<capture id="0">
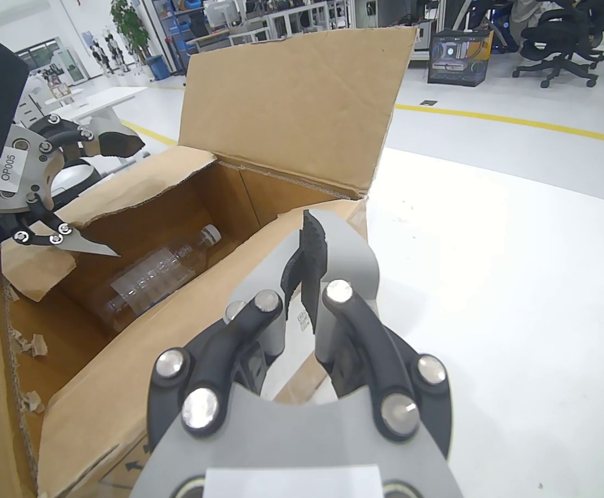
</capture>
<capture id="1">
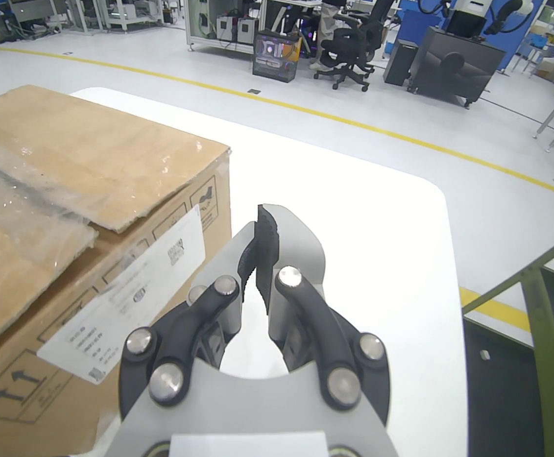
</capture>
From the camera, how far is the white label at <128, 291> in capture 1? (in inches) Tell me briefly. About 5.7 inches.
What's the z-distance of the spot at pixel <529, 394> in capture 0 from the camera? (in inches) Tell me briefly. Looks like 8.4 inches.
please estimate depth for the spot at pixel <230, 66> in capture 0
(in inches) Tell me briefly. Close to 11.2 inches.
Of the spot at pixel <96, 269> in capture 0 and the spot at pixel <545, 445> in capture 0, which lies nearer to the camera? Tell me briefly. The spot at pixel <545, 445> in capture 0 is nearer.
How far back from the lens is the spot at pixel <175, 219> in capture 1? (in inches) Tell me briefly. 6.3 inches from the camera.
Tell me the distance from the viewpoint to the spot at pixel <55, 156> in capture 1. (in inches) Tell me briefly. I'd say 6.3 inches.
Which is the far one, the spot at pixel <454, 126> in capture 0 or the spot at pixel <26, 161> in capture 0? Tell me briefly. Farther: the spot at pixel <454, 126> in capture 0
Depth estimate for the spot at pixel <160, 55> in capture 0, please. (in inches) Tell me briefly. Approximately 164.5 inches.
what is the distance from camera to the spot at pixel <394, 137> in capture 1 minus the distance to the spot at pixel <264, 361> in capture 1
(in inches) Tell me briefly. Around 68.0 inches deeper.
